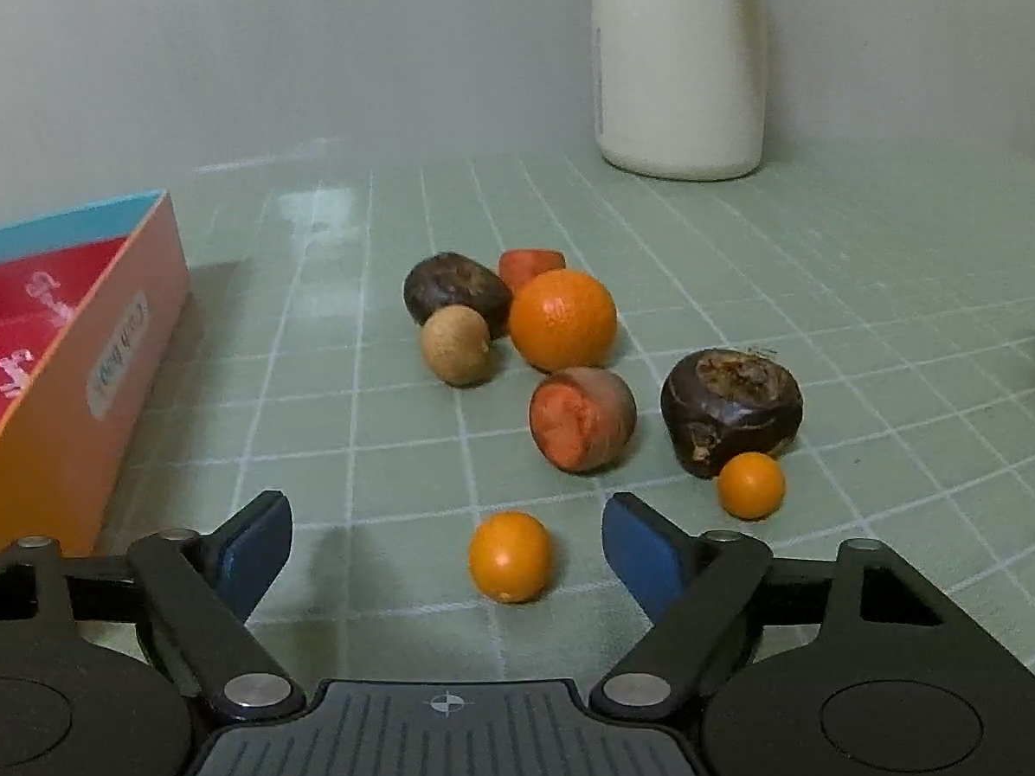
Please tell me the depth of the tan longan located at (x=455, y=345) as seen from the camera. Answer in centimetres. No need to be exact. 22 cm
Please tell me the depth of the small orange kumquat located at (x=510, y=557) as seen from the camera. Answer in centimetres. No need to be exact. 15 cm
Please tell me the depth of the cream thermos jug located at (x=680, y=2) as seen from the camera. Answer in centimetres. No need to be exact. 35 cm
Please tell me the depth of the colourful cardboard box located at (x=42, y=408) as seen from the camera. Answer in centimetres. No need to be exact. 16 cm
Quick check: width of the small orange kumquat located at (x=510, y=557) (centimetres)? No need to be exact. 2 cm
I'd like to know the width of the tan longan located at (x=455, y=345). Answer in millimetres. 25 mm
